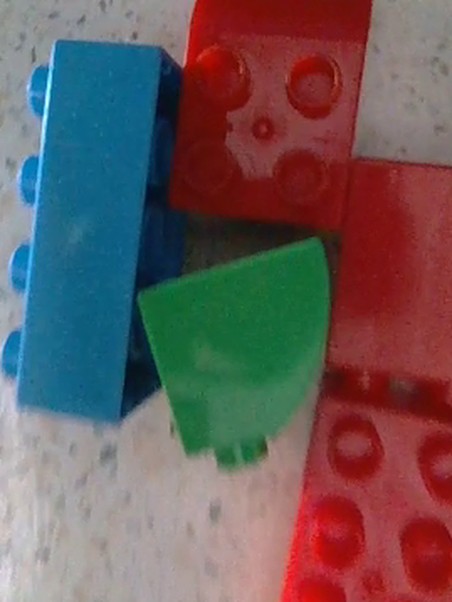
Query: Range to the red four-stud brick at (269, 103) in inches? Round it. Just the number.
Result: 4
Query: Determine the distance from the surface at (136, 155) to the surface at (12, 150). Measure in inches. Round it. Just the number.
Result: 2
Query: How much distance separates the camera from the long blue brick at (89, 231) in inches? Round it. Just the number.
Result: 4
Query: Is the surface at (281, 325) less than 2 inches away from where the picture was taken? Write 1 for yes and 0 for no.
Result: 0
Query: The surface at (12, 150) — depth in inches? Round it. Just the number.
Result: 6
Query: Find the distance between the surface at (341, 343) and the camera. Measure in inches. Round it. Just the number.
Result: 5
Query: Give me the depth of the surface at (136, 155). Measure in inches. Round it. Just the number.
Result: 4
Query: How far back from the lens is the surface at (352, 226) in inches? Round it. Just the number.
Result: 5
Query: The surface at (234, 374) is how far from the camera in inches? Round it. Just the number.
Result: 4
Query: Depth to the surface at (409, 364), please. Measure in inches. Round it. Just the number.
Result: 5
